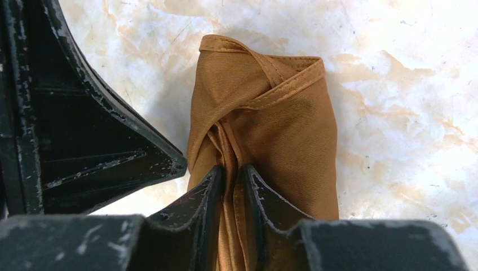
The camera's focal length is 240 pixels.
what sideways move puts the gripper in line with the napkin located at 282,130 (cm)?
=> right 2.7 cm
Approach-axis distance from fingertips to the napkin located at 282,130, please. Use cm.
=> 0.6 cm
